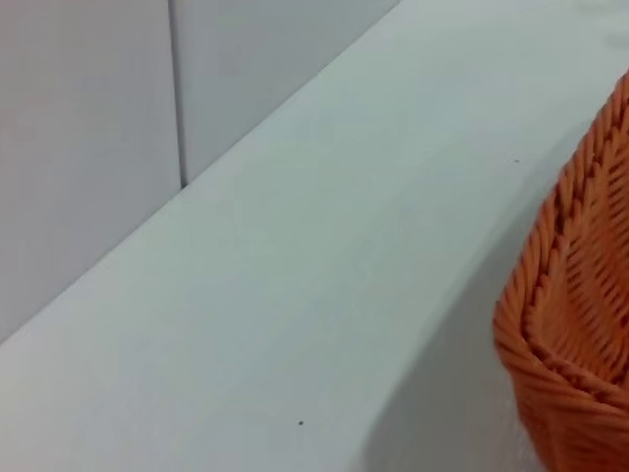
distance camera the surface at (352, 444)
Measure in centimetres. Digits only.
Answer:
36.5
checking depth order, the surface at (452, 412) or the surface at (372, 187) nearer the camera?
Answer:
surface at (452, 412)
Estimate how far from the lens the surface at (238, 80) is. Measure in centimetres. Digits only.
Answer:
48.6
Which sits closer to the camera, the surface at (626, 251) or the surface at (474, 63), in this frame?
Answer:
surface at (626, 251)
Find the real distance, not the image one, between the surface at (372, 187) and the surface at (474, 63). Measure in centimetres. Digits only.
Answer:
13.8
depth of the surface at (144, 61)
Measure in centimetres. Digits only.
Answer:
41.5
